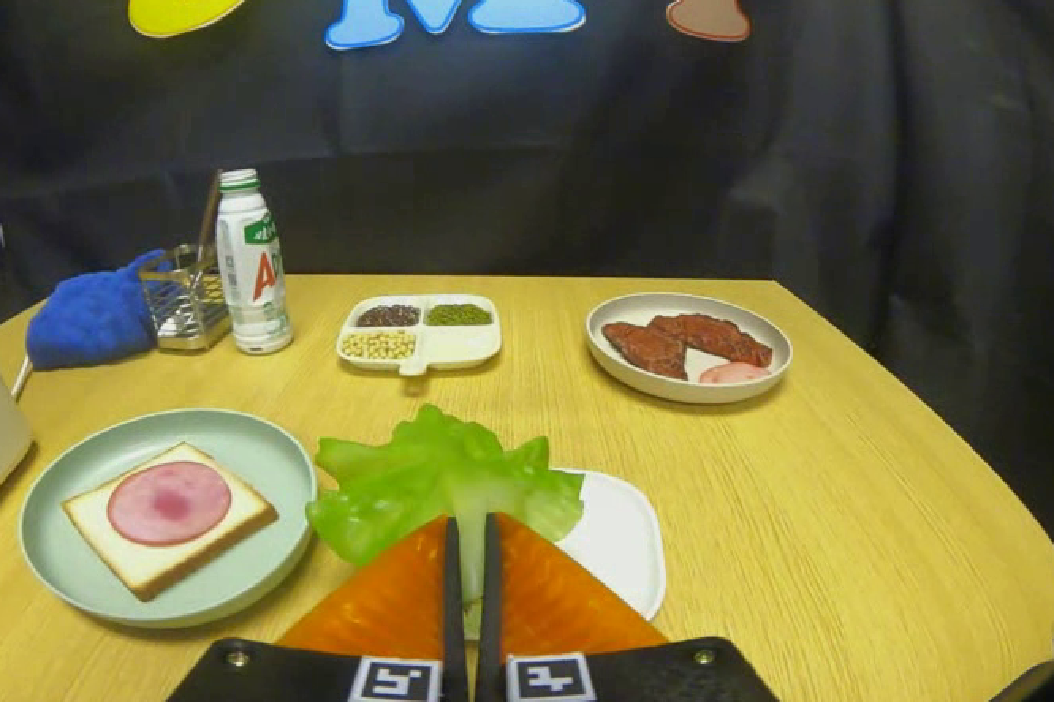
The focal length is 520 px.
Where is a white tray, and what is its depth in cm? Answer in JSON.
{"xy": [453, 347], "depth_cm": 52.8}
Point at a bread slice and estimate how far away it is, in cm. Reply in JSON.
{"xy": [151, 568], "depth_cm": 21.2}
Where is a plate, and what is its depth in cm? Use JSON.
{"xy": [635, 307], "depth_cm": 61.1}
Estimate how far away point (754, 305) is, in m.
0.657
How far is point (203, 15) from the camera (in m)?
0.620
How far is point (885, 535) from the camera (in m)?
0.235
